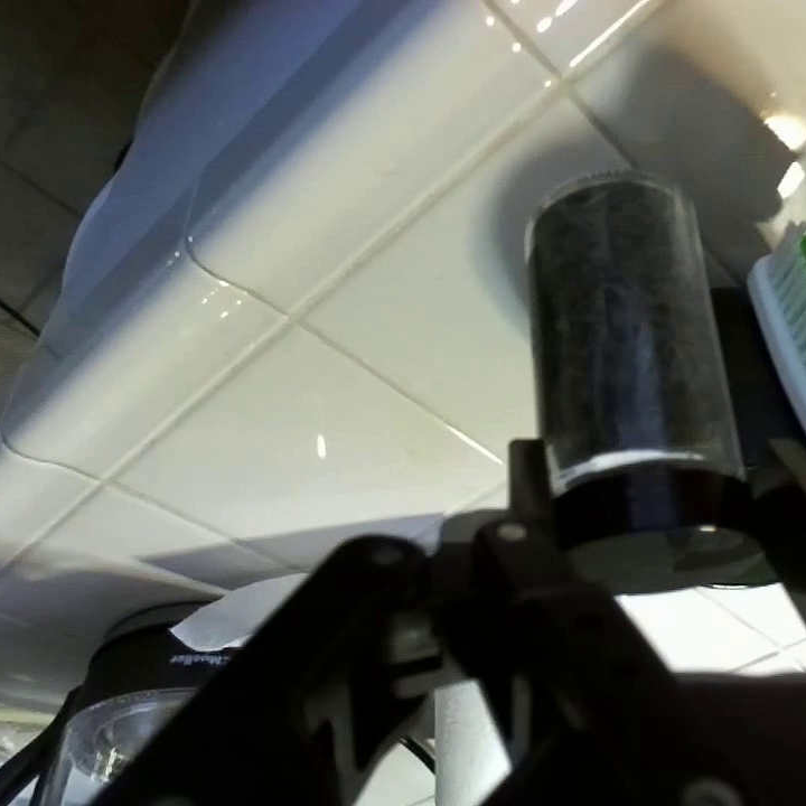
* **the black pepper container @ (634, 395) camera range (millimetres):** 169
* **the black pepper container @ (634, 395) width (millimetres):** 42
